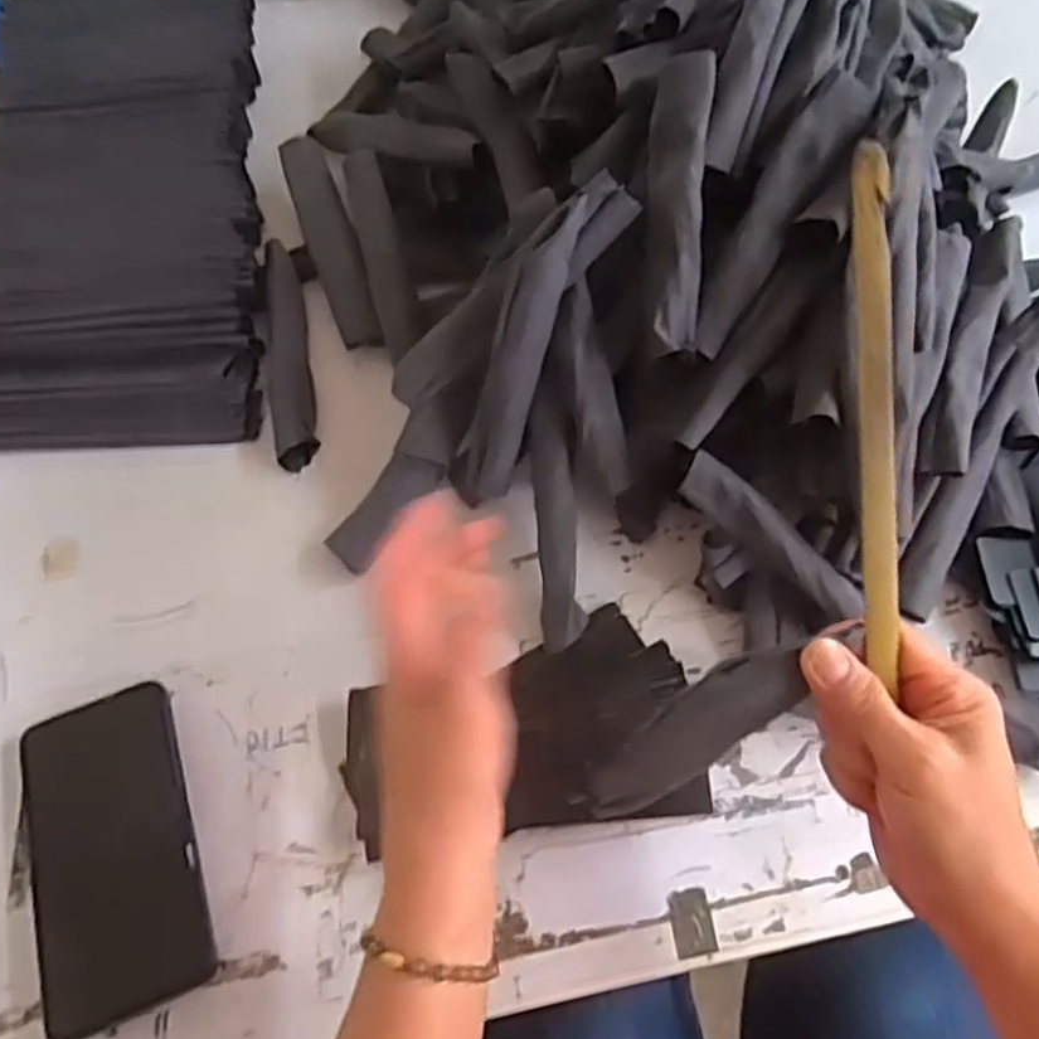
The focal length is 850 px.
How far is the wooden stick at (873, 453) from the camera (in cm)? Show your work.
Endpoints: (870, 138), (880, 683)
True span ≈ 21.6 cm
Apparent span = √((880 − 870)² + (683 − 138)²) = 545 px
Depth = focal length × true span ÷ apparent span = 850 × 21.6 ÷ 545 = 33.7 cm
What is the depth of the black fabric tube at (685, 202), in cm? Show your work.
Endpoints: (685, 52), (664, 355)
True span ≈ 17.9 cm
Apparent span = √((685 − 664)² + (355 − 52)²) = 304 px
Depth = focal length × true span ÷ apparent span = 850 × 17.9 ÷ 304 = 50.0 cm
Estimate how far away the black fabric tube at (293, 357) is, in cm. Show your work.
Endpoints: (272, 239), (299, 472)
True span ≈ 16.7 cm
Apparent span = √((299 − 272)² + (472 − 239)²) = 235 px
Depth = focal length × true span ÷ apparent span = 850 × 16.7 ÷ 235 = 60.4 cm
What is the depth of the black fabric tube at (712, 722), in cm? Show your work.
Endpoints: (593, 802), (801, 652)
True span ≈ 11.2 cm
Apparent span = √((801 − 593)² + (802 − 652)²) = 256 px
Depth = focal length × true span ÷ apparent span = 850 × 11.2 ÷ 256 = 37.2 cm
